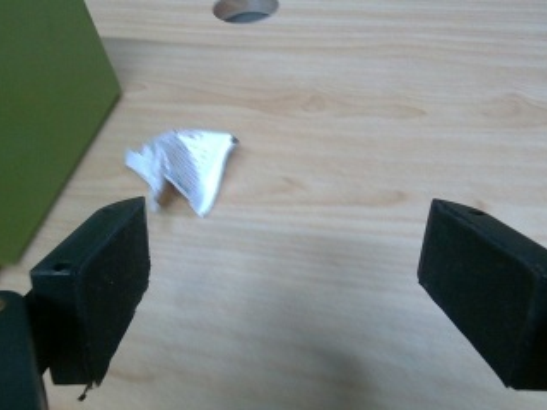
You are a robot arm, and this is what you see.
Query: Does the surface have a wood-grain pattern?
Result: Yes, the surface has a light wood-grain pattern.
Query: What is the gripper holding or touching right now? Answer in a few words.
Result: Nothing; it's empty.
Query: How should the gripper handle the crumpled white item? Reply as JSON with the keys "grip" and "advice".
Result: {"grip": "gentle", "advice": "Close the fingers slowly around the raised part, since it looks thin and could tear or crush, then lift it straight up."}
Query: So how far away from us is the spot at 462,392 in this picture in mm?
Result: ~125 millimetres.
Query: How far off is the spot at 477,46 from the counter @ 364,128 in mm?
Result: ~107 millimetres.
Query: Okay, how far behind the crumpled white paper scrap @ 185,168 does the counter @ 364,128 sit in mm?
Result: ~31 millimetres.
